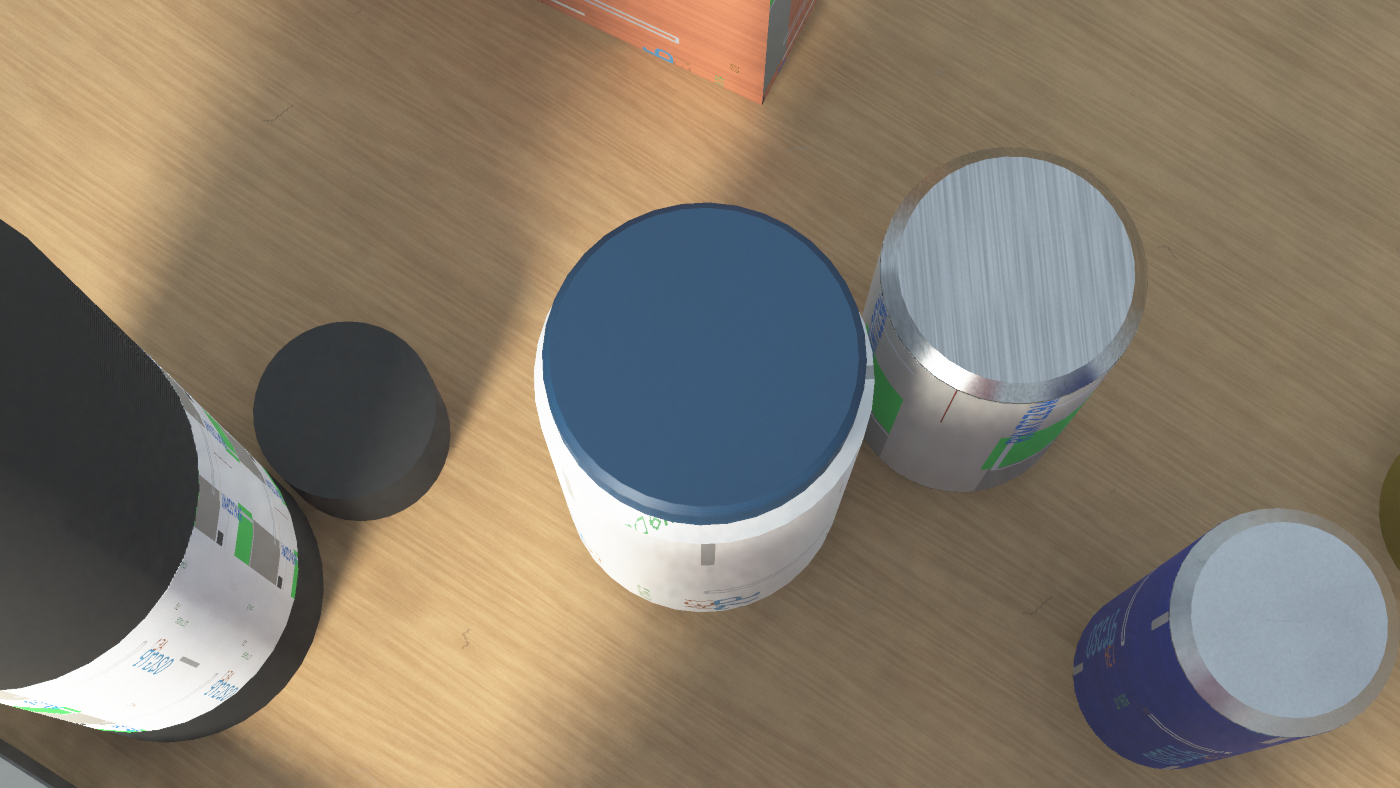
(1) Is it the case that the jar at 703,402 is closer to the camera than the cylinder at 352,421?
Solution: yes
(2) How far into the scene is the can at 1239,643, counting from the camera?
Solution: around 466 millimetres
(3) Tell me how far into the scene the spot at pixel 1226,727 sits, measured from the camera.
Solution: around 476 millimetres
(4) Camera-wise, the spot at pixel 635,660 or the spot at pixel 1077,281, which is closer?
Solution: the spot at pixel 1077,281
